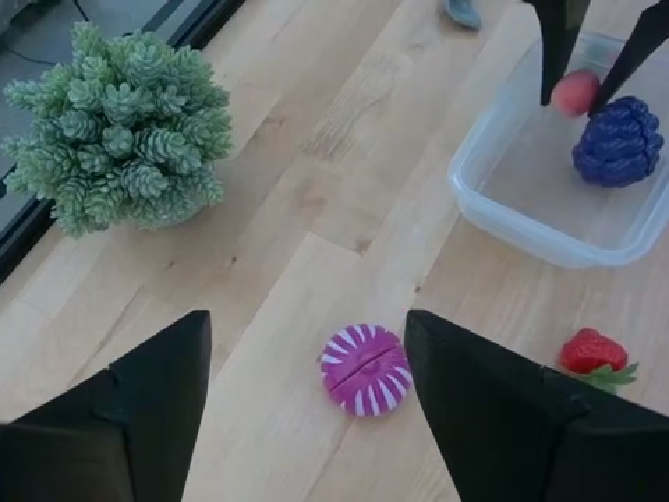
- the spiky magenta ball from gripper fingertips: 16.5 centimeters
